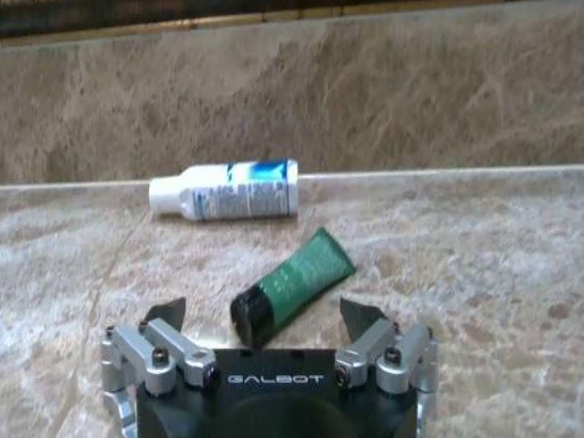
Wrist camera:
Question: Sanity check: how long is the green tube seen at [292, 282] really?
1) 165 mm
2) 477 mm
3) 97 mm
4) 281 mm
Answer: 3

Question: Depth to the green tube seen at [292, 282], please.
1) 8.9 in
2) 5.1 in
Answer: 1

